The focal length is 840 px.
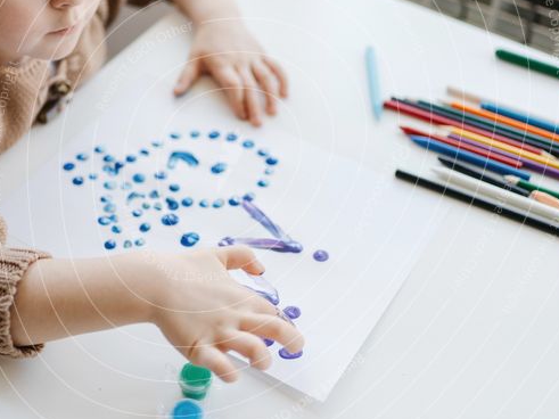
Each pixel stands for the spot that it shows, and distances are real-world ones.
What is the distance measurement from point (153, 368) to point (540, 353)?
0.80ft

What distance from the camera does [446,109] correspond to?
0.70 metres

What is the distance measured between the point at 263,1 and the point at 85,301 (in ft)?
1.37

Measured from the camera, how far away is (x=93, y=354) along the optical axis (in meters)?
0.51

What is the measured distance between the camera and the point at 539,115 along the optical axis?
2.32ft

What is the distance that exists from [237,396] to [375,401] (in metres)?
0.08

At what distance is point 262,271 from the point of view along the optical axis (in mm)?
559

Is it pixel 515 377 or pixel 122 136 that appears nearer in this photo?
pixel 515 377

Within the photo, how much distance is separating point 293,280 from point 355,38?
30cm

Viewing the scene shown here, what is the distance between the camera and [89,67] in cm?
74

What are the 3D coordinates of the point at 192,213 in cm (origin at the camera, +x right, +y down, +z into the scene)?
(-6, 0, 60)

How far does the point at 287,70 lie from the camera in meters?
0.74

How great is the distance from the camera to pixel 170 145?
25.7 inches

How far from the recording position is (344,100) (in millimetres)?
710

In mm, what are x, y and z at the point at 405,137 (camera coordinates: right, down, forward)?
(101, -58, 680)

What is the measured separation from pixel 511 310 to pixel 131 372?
0.25m

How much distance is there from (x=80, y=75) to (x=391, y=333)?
1.17ft

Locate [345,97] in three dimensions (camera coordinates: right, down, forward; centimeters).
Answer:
(6, -10, 71)

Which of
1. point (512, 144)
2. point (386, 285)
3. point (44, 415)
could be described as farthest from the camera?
point (512, 144)

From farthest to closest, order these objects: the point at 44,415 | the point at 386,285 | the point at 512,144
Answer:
the point at 512,144 → the point at 386,285 → the point at 44,415

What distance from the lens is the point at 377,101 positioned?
2.31 ft

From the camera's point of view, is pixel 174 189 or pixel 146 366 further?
pixel 174 189
